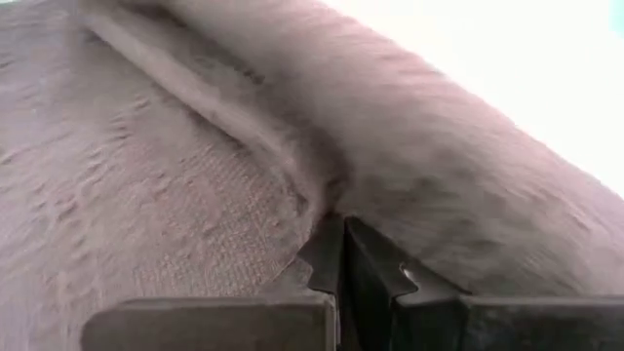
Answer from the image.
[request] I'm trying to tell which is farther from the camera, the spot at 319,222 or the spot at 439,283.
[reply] spot at 319,222
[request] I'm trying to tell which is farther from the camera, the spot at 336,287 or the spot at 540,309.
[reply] spot at 336,287
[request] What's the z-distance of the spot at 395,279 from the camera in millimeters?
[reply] 65
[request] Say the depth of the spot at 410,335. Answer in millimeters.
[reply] 52
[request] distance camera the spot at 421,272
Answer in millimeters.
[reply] 67
